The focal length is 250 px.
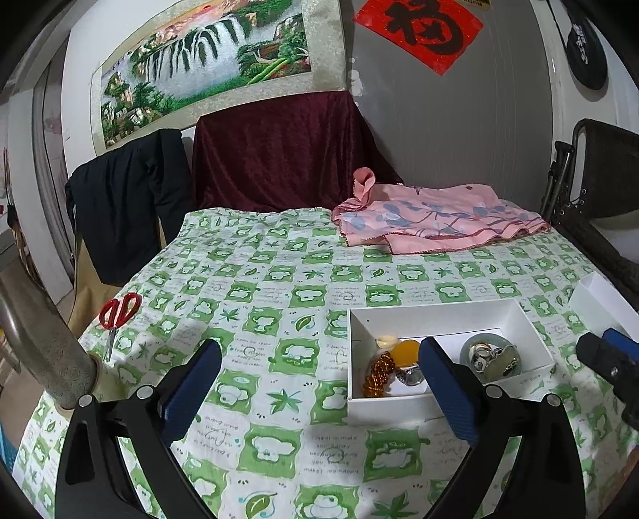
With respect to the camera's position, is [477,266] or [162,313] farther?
[477,266]

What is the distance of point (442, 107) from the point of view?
1.856 ft

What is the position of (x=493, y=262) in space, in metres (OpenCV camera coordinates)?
(0.287, -0.016, 0.336)

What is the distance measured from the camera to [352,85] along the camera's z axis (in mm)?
583

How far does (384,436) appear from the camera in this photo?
155 millimetres

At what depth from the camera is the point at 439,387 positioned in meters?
0.083

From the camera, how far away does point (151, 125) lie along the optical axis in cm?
65.2

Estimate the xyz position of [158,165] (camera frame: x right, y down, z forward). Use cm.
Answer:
(-50.9, -33.3, 59.8)

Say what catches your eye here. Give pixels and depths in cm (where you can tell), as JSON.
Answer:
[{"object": "ring", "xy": [409, 375]}, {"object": "yellow stone", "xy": [403, 353], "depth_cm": 20.3}, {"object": "amber bead strand", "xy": [380, 375]}]

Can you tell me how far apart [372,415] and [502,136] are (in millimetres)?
896

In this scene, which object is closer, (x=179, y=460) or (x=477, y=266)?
(x=179, y=460)

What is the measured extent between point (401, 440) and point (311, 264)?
273 mm

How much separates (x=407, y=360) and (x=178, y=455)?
8.57 inches

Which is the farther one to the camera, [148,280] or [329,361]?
[148,280]

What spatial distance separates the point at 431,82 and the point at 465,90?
0.121m

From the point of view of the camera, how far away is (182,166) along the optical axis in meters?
0.639

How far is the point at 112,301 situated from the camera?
0.312 m

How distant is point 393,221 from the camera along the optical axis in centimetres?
45.2
